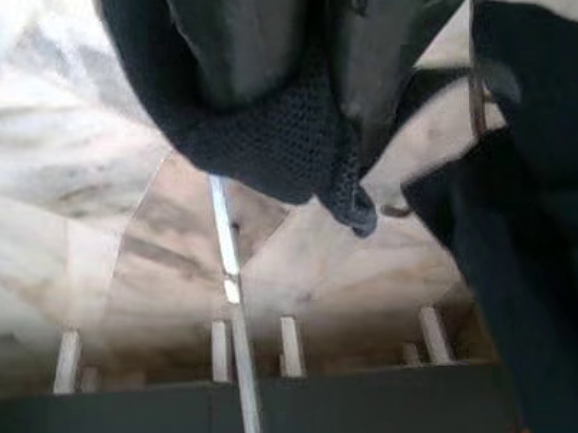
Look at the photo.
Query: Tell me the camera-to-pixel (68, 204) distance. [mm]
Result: That's 1122 millimeters.
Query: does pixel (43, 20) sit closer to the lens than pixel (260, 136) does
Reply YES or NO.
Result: NO
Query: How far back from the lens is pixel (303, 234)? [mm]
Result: Maybe 1261 millimeters.
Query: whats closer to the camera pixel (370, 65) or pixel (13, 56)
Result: Pixel (370, 65) is the nearer one.
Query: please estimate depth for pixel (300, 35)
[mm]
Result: Approximately 65 millimeters.
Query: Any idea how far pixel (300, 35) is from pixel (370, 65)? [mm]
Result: Close to 9 millimeters.
